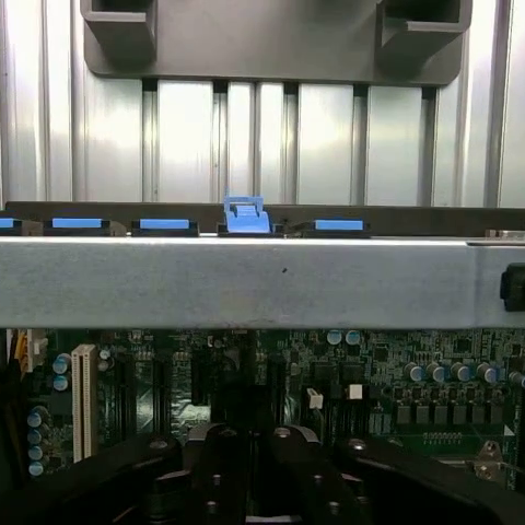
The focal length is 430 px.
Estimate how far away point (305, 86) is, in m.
0.241
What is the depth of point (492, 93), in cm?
24.3
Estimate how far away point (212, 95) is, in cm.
24.1
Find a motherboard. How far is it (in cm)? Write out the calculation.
Pixel: (436, 393)
Edge pixels: (30, 403), (524, 390)
Size in pixels = sqrt((524 - 30)^2 + (403 - 390)^2) = 494 px
Physical size ≈ 27.3 cm
Depth = focal length * physical size / size in pixels = 430 * 27.3 / 494 = 23.8 cm
